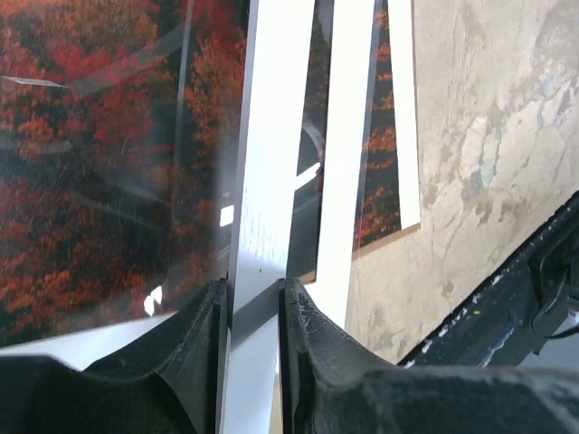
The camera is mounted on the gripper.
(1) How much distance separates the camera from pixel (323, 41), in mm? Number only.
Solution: 185
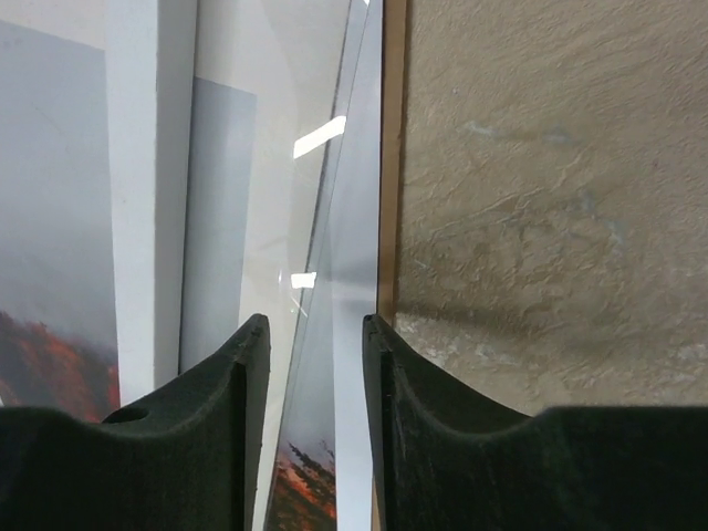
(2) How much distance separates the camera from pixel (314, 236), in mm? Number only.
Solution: 156
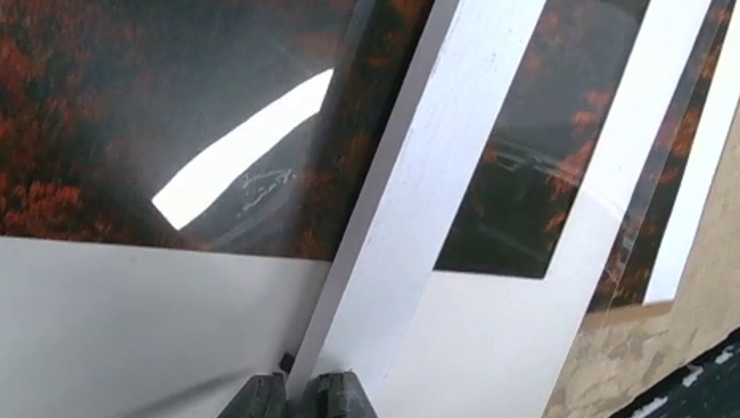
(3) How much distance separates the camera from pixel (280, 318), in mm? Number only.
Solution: 152
